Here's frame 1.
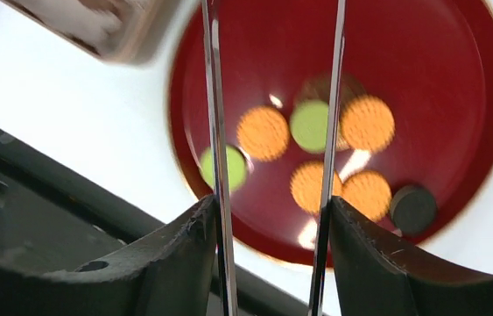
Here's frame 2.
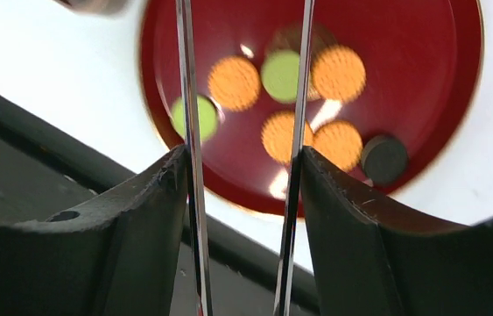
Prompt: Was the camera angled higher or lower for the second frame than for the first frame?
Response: lower

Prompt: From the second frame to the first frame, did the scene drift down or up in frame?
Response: down

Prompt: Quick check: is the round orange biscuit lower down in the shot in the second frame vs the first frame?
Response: no

